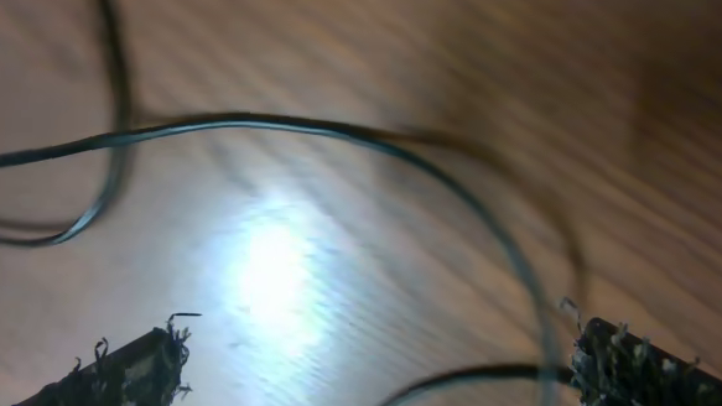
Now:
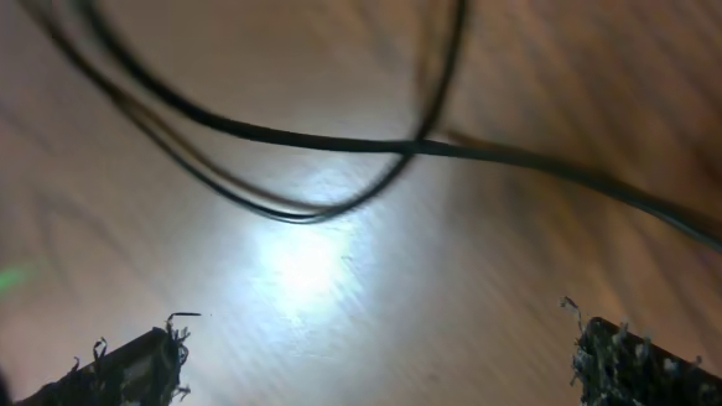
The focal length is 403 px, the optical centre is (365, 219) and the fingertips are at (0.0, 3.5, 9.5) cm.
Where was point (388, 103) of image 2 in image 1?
[85, 107]
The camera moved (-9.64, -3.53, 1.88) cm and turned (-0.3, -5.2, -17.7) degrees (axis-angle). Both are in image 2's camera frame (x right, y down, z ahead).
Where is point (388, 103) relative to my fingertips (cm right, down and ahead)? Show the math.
Same point in image 1: (85, 107)
Lens distortion: small
Corrected for the turn = (85, 107) rotated by (0.3, 5.2, 17.7) degrees = (179, 40)
Shift in x = 179 − 388 = -209 px
Pixels from centre = 179 − 365 = -186 px
Depth = (focal length × move right − pixels from centre × move ahead) / shift = (403 × (-9.64) − (-186) × 1.88) / (-209) = (-3884.92 − (-349.68)) / (-209) = -3535.24 / (-209) = 16.9 cm
Right of the camera = (x − centre x) × depth / focal length = (388 − 365) × 16.9 / 403 = 1.0 cm
Down from the camera = (y − centre y) × depth / focal length = (103 − 219) × 16.9 / 403 = -4.9 cm
Offset = (right, down, depth) − fingertips = (1.0, -4.9, 16.9) − (0.0, 3.5, 9.5) = (1.0, -8.4, 7.4) cm
Would closing now pinch that exact spot? no
